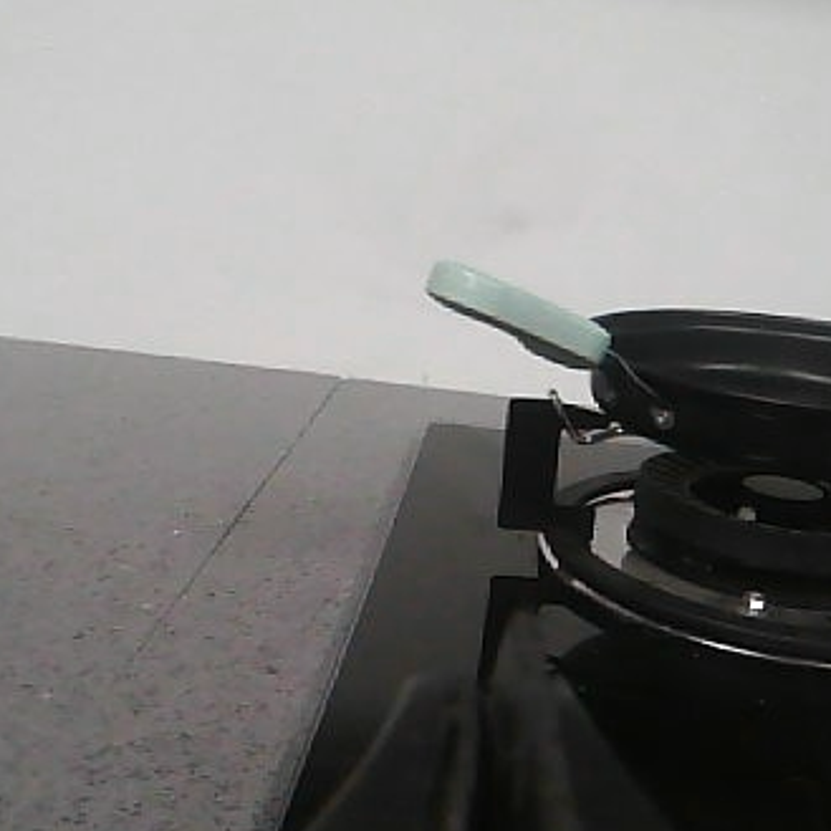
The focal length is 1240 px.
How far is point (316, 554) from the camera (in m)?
0.460
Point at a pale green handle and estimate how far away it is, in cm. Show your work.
Location: (521, 311)
Opposite edges: (431, 275), (605, 356)
Size in pixels = √((605 − 431)² + (356 − 275)²) = 192 px
Real size ≈ 5.9 cm
Distance = focal length × real size ÷ size in pixels = 1240 × 5.9 ÷ 192 = 38.1 cm
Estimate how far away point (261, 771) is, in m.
0.313
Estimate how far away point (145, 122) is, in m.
0.697
